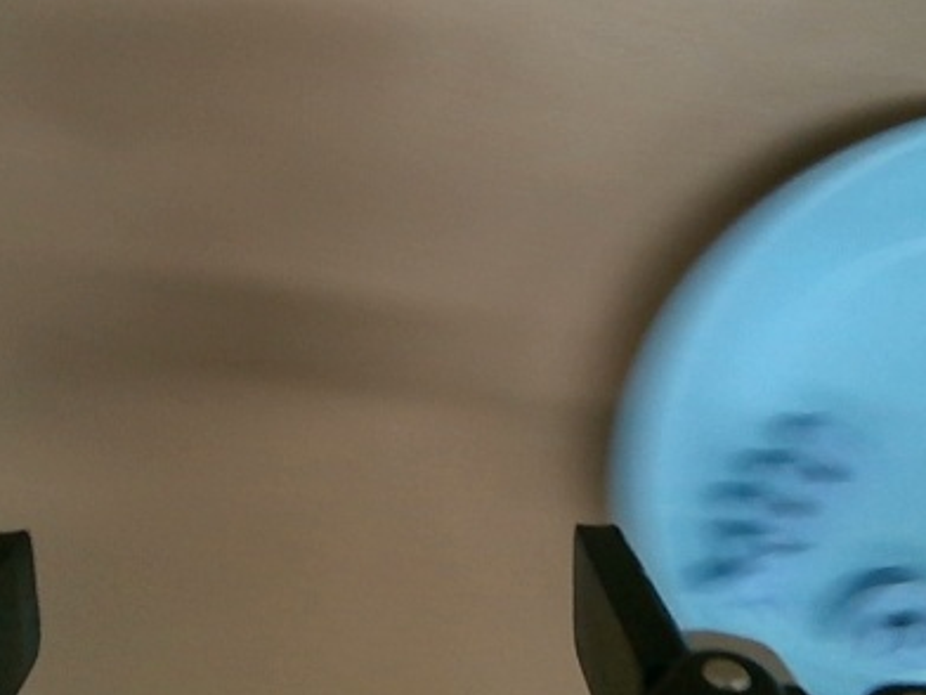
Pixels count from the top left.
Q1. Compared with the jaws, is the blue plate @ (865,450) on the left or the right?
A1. right

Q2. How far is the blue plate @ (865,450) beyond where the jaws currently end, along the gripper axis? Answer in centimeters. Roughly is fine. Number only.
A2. 9

